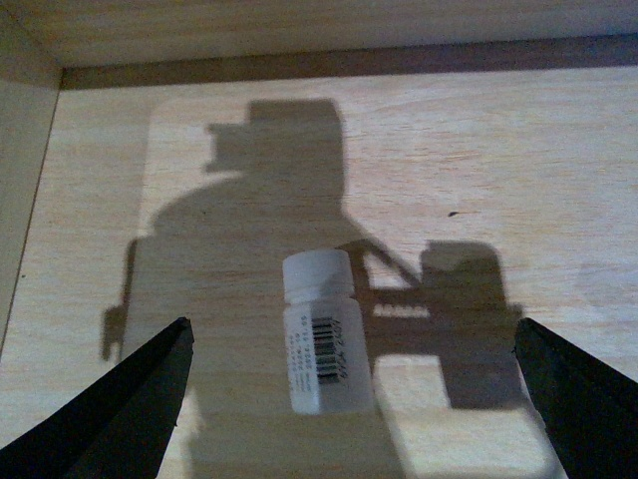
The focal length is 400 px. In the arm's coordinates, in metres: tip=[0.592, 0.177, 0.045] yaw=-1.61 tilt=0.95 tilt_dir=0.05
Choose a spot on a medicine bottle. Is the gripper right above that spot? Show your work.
Medicine bottle: pixel (324, 334)
Where the gripper would land: (354, 354)
Gap right in the picture ≈ -0.009 m
Gap up in the picture ≈ 0.006 m
Picture right, in the arm's axes = (cos(yaw), sin(yaw)) = (cos(-1.61), sin(-1.61)) = (-0.039, -0.999)
Picture up, in the arm's axes = (-sin(yaw), cos(yaw)) = (0.999, -0.039)
Move = gap right × picture right + gap up × picture up = -0.009 × (-0.039, -0.999) + 0.006 × (0.999, -0.039) = (0.006, 0.009) m
New position = tip + move = (0.592, 0.177) + (0.006, 0.009) = (0.598, 0.186) m
Distance to move = √(0.006² + 0.009²) = 0.011 m
Lined up (within 0.02 m)? 0.011 < 0.02, so yes
